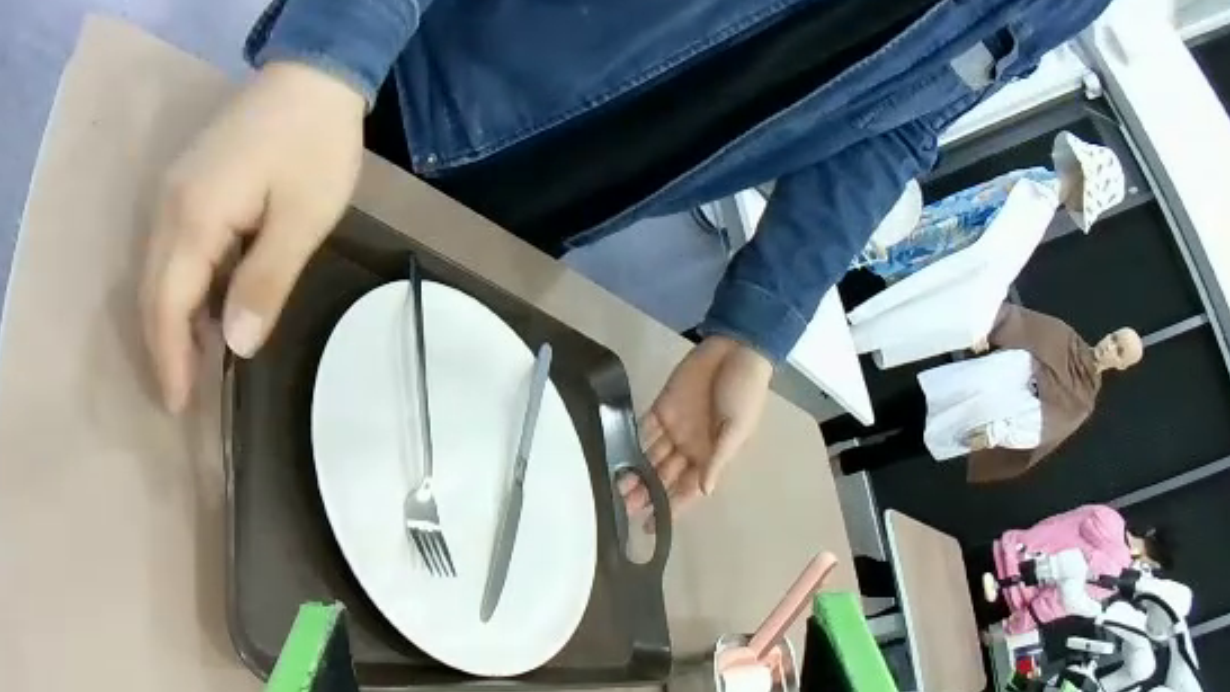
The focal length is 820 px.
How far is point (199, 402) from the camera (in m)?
0.380
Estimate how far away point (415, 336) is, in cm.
50.3
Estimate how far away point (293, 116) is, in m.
0.350
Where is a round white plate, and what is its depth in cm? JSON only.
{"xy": [361, 413], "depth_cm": 44.9}
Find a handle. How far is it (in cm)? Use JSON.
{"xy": [417, 303], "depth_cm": 50.7}
